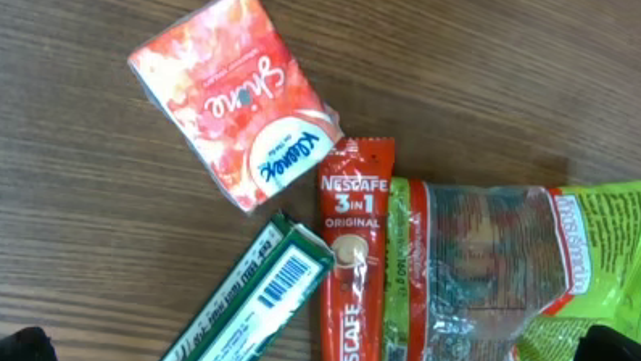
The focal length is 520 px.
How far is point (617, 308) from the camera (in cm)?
26.8
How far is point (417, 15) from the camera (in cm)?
24.3
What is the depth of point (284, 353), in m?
0.25
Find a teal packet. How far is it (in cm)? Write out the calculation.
Location: (211, 356)
Endpoints: (203, 310), (260, 355)
Apparent size = √((260 − 203)² + (355 − 310)²) = 73 px
True size ≈ 3.2 cm
Distance = focal length × true size ÷ apparent size = 520 × 3.2 ÷ 73 = 22.8 cm
